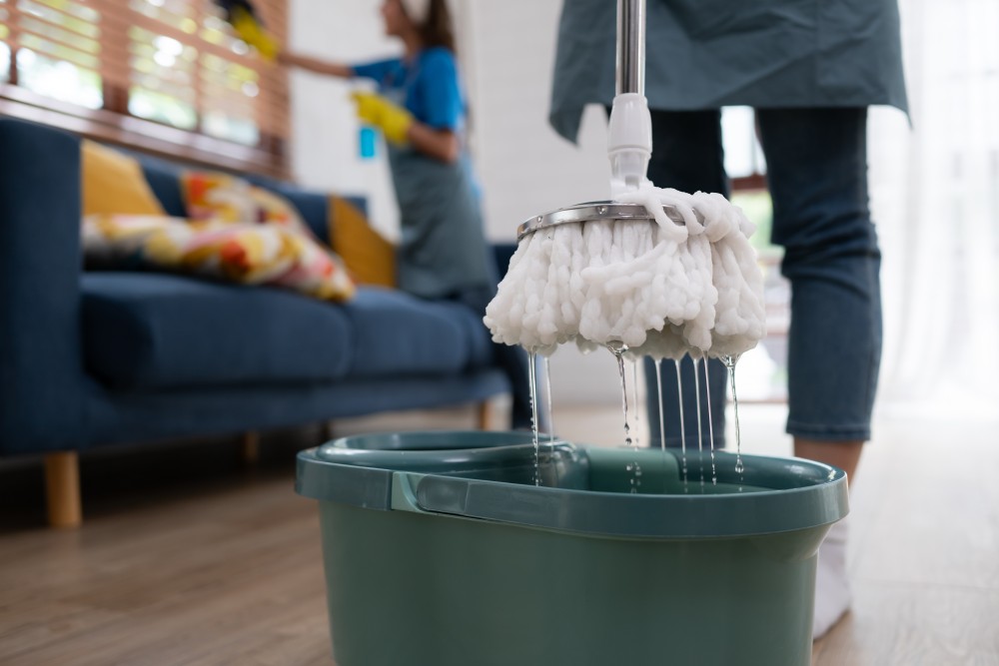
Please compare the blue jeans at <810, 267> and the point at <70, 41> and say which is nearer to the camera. The blue jeans at <810, 267>.
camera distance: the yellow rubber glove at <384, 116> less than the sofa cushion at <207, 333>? No.
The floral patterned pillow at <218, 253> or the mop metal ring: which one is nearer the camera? The mop metal ring.
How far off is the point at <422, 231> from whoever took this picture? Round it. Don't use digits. Eleven feet.
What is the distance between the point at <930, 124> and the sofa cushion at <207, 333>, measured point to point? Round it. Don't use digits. Eight feet.
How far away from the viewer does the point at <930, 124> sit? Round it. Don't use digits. Thirteen feet.
